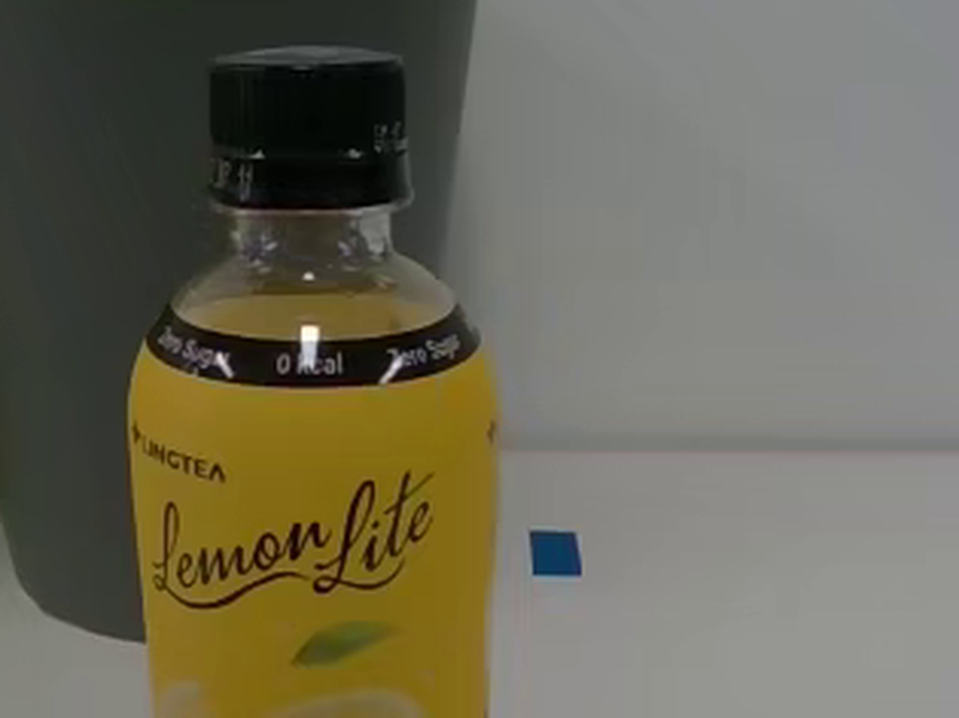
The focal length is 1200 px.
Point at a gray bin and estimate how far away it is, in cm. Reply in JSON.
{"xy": [62, 114], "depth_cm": 32.4}
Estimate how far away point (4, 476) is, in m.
0.413
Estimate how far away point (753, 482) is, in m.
0.530
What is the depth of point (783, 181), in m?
0.508
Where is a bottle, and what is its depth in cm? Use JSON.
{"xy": [315, 457], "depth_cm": 17.4}
